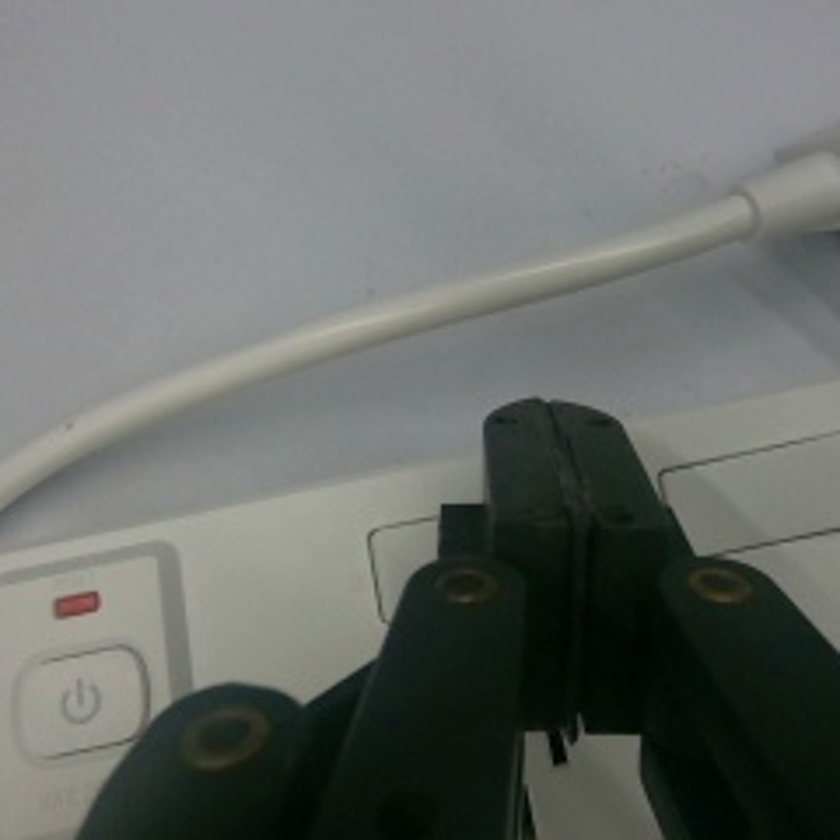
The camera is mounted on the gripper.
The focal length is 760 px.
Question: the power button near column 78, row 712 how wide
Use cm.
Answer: 1.8 cm

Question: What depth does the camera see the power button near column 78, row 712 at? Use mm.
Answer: 107 mm

